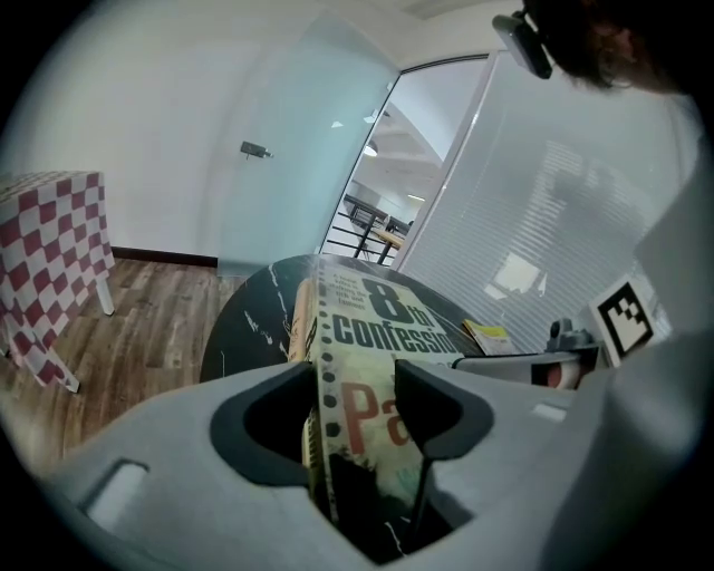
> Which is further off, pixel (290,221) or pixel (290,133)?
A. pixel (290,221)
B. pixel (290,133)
A. pixel (290,221)
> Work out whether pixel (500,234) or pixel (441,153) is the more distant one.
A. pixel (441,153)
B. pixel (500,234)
A. pixel (441,153)
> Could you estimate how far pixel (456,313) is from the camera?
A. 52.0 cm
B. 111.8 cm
A. 52.0 cm
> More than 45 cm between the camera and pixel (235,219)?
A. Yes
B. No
A. Yes
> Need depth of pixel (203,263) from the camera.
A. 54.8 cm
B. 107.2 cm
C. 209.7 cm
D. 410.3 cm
B. 107.2 cm
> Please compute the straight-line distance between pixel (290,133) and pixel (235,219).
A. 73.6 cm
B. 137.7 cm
A. 73.6 cm
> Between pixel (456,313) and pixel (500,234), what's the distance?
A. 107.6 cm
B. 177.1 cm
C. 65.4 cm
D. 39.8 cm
D. 39.8 cm
